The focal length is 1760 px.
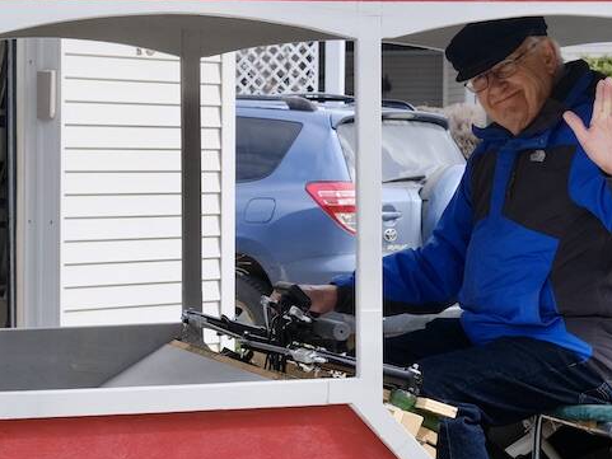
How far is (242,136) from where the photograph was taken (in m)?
11.3

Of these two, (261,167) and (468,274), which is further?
(261,167)

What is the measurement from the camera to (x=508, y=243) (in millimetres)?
4450

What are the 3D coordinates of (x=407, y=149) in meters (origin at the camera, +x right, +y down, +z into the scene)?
(0.68, -0.53, 11.73)

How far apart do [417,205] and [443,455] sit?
7.38 m

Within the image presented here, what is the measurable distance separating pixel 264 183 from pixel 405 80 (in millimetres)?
12576

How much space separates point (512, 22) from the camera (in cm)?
451

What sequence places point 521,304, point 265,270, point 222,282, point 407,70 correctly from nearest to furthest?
1. point 521,304
2. point 222,282
3. point 265,270
4. point 407,70

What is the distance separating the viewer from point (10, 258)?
25.1 feet

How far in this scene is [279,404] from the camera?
3.72 m

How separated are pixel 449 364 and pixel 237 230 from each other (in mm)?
6538

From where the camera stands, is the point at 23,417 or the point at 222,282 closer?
the point at 23,417

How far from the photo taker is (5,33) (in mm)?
3692

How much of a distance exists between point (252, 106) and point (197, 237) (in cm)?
645

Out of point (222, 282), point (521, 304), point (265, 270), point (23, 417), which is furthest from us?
point (265, 270)

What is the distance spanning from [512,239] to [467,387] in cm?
41

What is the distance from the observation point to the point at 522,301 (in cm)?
440

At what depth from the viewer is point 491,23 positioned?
14.9ft

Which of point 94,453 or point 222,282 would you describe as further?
point 222,282

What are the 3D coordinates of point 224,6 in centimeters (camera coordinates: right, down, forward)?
(-17, -46, 366)

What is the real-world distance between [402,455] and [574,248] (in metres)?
0.88

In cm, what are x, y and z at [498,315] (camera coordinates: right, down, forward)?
(49, 22, 449)

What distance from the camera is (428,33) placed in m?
4.71
